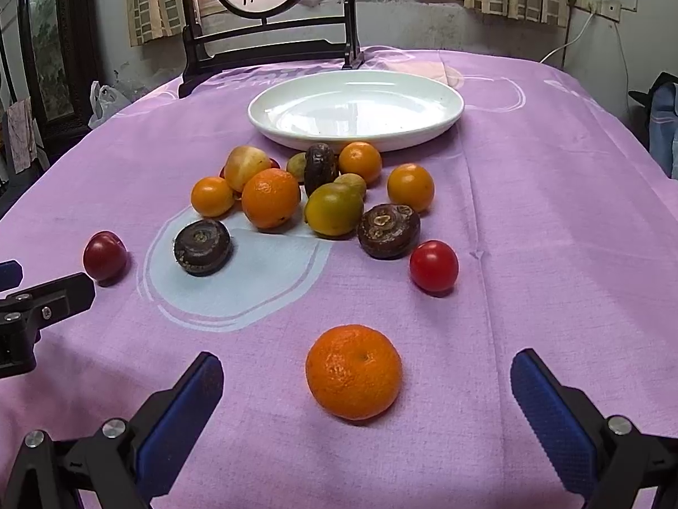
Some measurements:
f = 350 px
<question>Is the small red tomato @ (434, 262) too wide for the robot's fingers, which open to 7 centimeters?</question>
<answer>no</answer>
<question>Which is true of the small red tomato @ (434, 262) compared with the white plate @ (394, 110): it is farther from the camera, or it is closer to the camera?</question>
<answer>closer</answer>
<question>Down or up in the picture: which way must the white plate @ (394, 110) go to end up at the small red tomato @ (434, 262)?</question>
<answer>down</answer>
